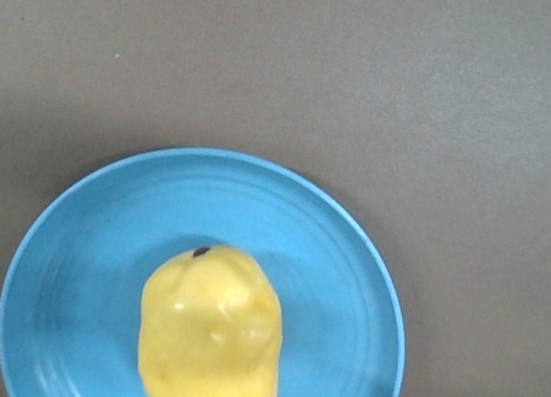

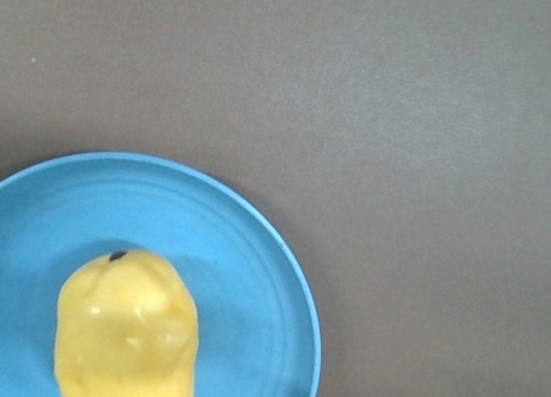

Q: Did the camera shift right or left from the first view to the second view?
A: right
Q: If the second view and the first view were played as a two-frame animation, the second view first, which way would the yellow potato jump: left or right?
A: right
